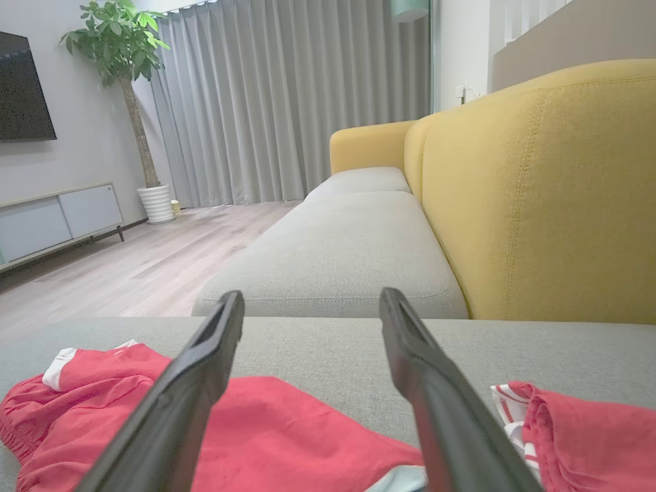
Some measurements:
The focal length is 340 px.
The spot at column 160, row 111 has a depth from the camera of 3.88 m.
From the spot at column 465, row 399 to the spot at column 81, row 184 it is 3.53 m.
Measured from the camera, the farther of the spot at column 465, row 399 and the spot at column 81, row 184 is the spot at column 81, row 184.
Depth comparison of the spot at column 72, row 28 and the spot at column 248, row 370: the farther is the spot at column 72, row 28.
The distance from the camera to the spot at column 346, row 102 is 3.64 m.
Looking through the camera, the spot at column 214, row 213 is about 3.64 m away.
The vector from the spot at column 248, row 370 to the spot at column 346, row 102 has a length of 3.68 m.
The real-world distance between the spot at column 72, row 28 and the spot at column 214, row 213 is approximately 1.97 m.
